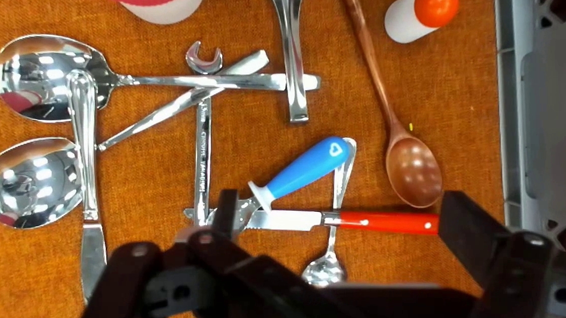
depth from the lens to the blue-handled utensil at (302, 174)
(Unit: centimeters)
I'd estimate 30.5 cm.

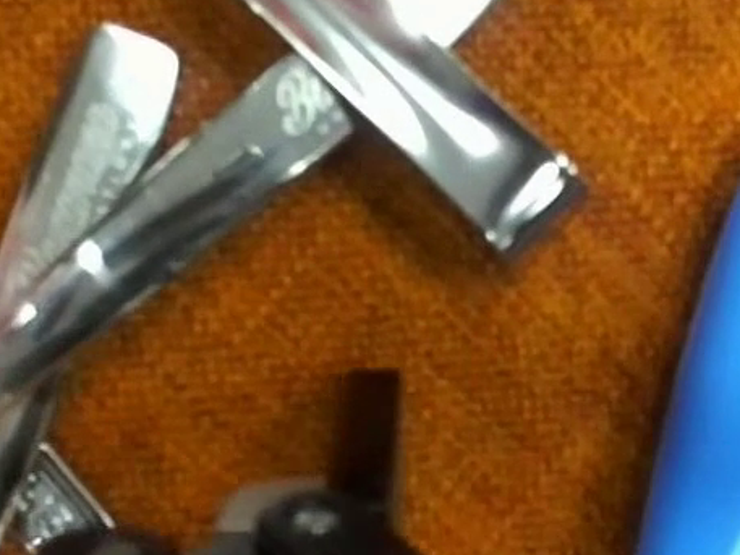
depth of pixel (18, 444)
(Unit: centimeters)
I'd estimate 16.4 cm.

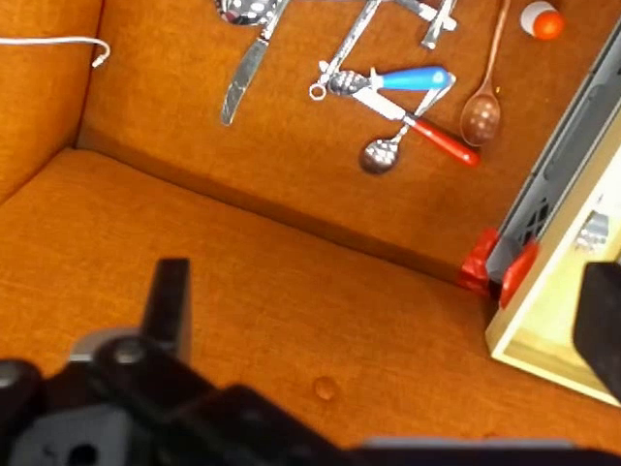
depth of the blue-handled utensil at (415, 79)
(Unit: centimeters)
I'd estimate 81.5 cm.

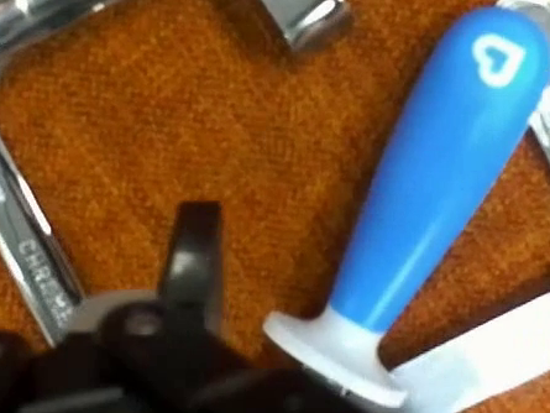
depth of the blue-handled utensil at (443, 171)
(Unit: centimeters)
I'd estimate 19.6 cm.

